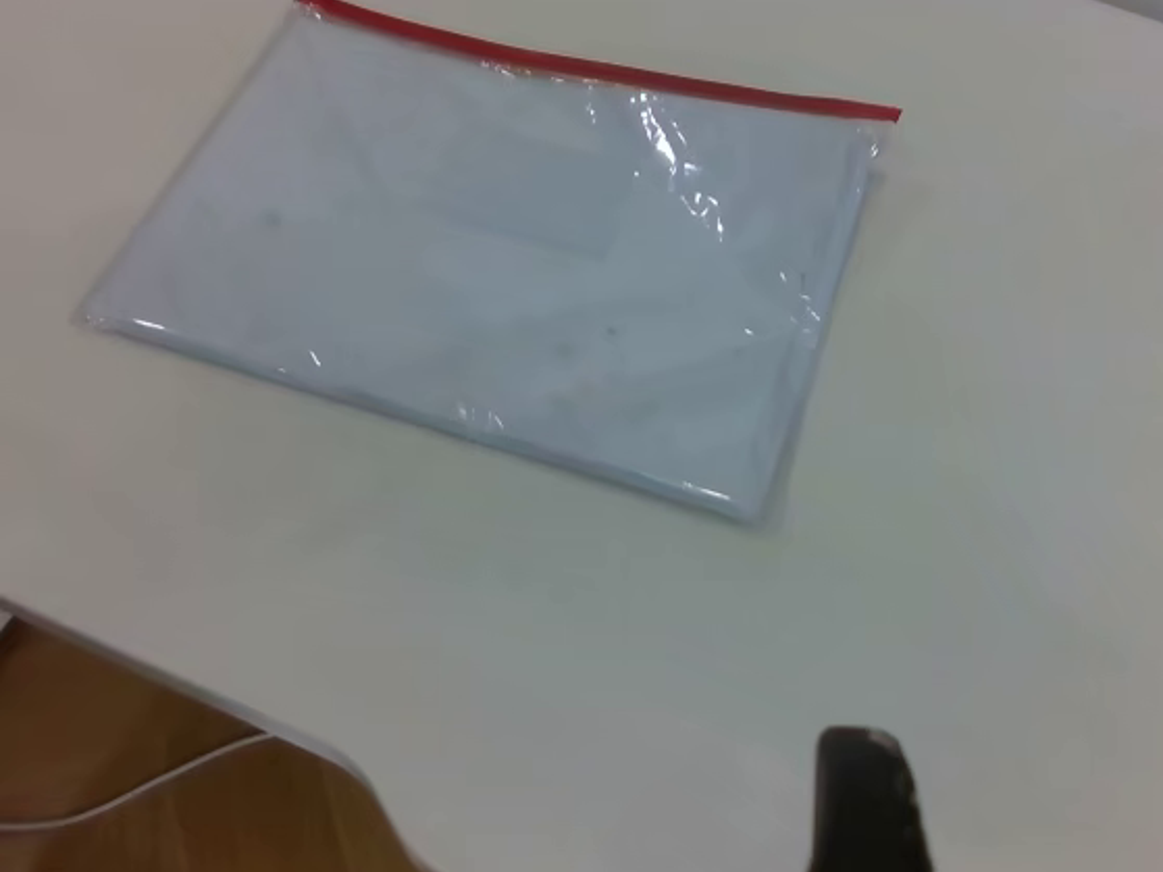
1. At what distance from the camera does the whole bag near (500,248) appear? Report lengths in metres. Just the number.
0.602
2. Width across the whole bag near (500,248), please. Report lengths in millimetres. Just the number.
319
